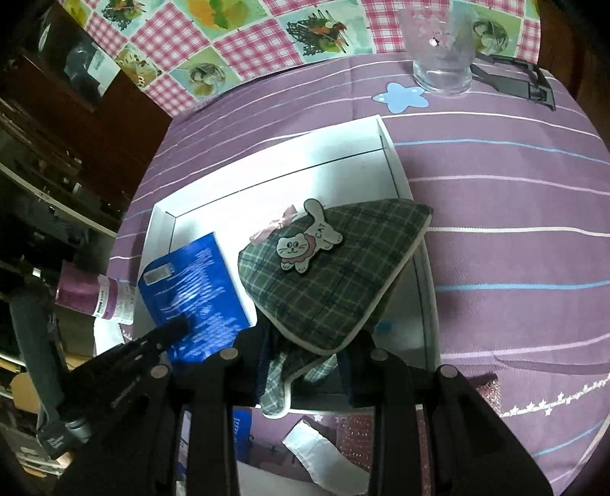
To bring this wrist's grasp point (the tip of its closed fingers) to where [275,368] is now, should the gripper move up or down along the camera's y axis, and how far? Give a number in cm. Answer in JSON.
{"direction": "down", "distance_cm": 1.8}

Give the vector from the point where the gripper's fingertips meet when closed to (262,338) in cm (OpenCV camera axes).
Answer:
(-1.8, -0.1, -3.7)

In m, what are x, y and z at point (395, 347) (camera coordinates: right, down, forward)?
(0.059, 0.060, 0.130)

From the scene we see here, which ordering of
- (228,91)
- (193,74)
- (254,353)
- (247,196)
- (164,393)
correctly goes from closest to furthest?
(164,393), (254,353), (247,196), (193,74), (228,91)

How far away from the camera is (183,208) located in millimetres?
257

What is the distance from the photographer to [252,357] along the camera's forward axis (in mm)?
80

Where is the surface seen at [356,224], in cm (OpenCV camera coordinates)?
(2.5, -1.2, 10.4)

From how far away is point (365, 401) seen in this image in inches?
2.58

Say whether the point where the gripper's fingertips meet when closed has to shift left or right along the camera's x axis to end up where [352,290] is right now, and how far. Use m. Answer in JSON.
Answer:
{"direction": "right", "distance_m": 0.018}

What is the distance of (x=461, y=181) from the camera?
0.147 meters

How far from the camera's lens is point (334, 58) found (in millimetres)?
282

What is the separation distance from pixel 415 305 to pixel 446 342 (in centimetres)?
3.2

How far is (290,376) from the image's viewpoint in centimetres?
9.3

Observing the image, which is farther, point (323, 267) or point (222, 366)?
point (323, 267)

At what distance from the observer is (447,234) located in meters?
0.141

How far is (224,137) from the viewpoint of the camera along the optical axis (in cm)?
31.3

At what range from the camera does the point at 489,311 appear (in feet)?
0.363

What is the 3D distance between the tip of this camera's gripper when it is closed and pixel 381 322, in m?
0.051

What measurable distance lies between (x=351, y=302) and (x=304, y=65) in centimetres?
40.0

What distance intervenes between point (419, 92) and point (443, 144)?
90 millimetres

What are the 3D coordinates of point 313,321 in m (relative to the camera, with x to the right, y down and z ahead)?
(0.004, 0.027, 0.087)

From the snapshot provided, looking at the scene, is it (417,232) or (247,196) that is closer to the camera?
(417,232)

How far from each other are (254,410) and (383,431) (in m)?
0.142

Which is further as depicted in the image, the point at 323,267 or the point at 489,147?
the point at 489,147

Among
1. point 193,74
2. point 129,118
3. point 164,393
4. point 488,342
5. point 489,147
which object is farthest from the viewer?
point 129,118

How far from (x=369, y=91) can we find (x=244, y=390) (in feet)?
0.984

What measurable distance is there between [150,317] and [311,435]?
0.202 metres
